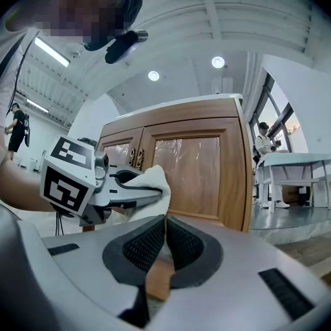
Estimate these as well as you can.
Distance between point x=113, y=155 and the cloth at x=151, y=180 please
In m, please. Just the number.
0.26

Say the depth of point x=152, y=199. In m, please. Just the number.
0.19

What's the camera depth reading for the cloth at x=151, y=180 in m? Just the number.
0.19

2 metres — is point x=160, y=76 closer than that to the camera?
No

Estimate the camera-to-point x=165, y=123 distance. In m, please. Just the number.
0.29

